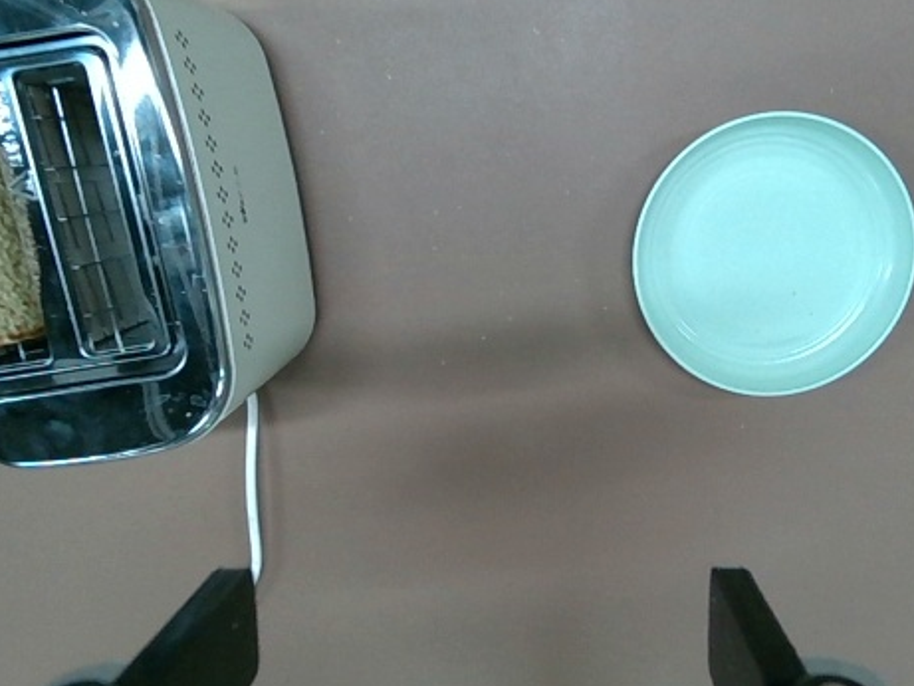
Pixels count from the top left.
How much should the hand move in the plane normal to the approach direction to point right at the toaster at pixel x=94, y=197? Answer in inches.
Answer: Left by 8.7 inches, up by 3.6 inches
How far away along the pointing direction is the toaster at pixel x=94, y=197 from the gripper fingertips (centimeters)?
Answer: Approximately 24.4 centimeters
